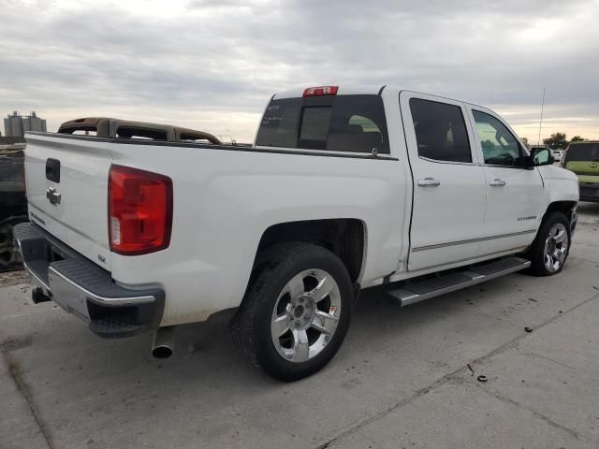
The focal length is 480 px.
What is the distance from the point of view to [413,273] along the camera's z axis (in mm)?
3783

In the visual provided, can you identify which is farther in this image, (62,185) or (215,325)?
(215,325)

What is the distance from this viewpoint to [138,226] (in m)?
2.28

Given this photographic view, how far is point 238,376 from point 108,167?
160 centimetres

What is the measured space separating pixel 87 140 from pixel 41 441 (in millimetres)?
1558

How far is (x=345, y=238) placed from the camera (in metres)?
3.40

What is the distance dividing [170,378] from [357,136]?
2248 millimetres

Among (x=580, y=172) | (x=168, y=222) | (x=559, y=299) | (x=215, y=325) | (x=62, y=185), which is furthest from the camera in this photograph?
(x=580, y=172)

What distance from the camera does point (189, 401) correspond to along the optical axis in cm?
285

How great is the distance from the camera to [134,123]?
423cm

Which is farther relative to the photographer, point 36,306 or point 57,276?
point 36,306

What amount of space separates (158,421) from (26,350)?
4.79 feet

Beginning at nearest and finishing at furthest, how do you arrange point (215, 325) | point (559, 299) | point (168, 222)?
point (168, 222), point (215, 325), point (559, 299)

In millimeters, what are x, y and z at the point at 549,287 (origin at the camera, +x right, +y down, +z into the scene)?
(2749, 694, 5270)

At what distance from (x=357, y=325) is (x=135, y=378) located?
71.6 inches

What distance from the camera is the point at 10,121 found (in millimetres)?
10633

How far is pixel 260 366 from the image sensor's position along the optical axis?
2850 millimetres

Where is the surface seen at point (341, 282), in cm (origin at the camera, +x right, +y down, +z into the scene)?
(27, 38, 313)

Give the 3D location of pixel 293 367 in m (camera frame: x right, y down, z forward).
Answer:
(-0.04, 0.89, 2.98)

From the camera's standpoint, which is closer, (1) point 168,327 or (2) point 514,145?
(1) point 168,327

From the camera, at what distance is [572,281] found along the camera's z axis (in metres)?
5.55

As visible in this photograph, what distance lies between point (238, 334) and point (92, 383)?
40.6 inches

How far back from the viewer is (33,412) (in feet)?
8.84
